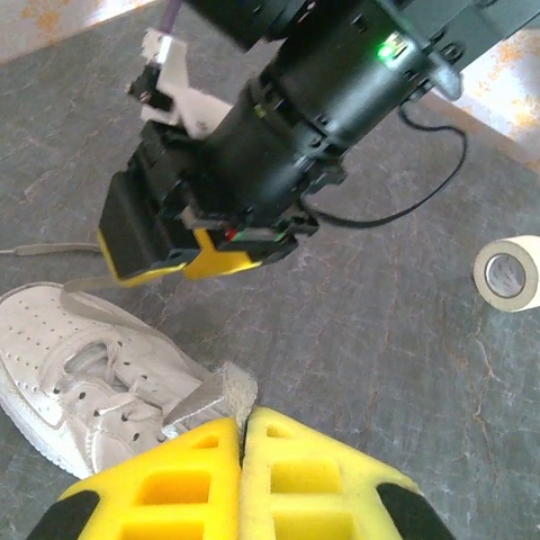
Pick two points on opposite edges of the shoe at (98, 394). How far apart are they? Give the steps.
Actual size ≈ 9.0 cm
Opposite edges: (55, 462), (144, 324)
Size in pixels = √((144 − 55)² + (462 − 324)²) = 164 px
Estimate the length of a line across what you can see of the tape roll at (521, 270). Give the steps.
Actual size ≈ 6.4 cm
Opposite edges: (513, 238), (527, 309)
Size in pixels = √((527 − 513)² + (309 − 238)²) = 72 px
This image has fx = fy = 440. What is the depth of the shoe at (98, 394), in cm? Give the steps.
Distance = focal length × actual size / size in pixels = 440 × 9.0 / 164 = 24.1 cm
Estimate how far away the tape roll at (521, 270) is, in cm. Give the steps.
Distance = focal length × actual size / size in pixels = 440 × 6.4 / 72 = 39.1 cm
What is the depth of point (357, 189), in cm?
47.4
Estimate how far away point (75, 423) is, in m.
0.226
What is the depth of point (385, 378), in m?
0.356
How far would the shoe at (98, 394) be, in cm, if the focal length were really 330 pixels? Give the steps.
Distance = focal length × actual size / size in pixels = 330 × 9.0 / 164 = 18.1 cm
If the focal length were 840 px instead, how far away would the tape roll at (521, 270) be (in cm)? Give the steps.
Distance = focal length × actual size / size in pixels = 840 × 6.4 / 72 = 74.7 cm
